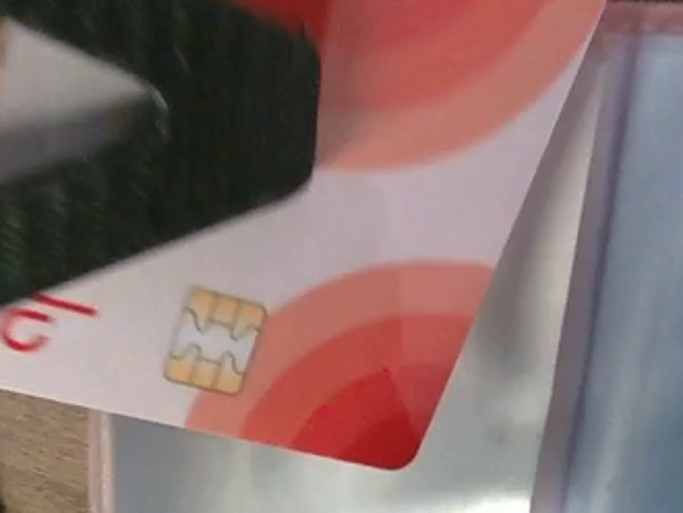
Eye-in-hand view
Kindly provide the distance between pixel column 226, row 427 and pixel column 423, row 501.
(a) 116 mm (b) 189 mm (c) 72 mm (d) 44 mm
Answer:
d
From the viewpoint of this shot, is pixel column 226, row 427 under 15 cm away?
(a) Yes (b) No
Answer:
a
